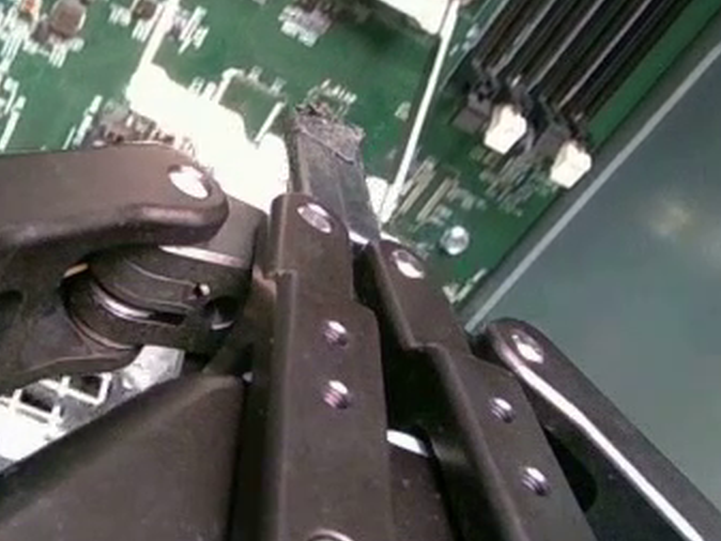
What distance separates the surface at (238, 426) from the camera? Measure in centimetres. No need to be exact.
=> Roughly 8 cm
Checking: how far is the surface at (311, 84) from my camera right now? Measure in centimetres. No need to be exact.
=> Roughly 22 cm
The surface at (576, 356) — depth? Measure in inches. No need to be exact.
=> Roughly 8 in
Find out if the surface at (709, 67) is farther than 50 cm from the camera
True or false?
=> False
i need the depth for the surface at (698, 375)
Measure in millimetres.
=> Roughly 181 mm
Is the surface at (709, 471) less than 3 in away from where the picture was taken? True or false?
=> False
